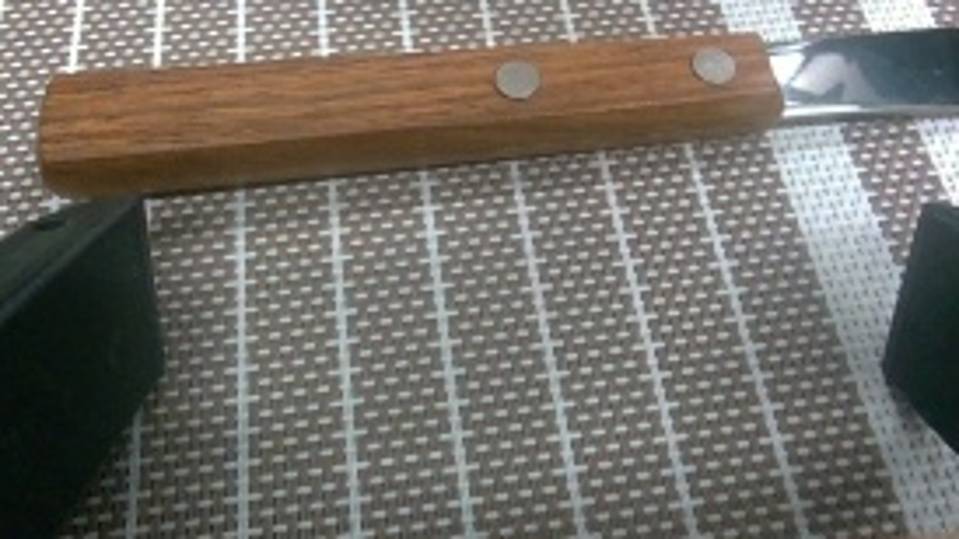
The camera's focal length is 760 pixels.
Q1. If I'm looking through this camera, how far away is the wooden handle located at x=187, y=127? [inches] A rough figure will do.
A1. 4 inches

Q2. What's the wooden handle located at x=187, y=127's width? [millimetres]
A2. 14 millimetres

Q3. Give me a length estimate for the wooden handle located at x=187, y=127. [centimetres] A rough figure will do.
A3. 9 centimetres

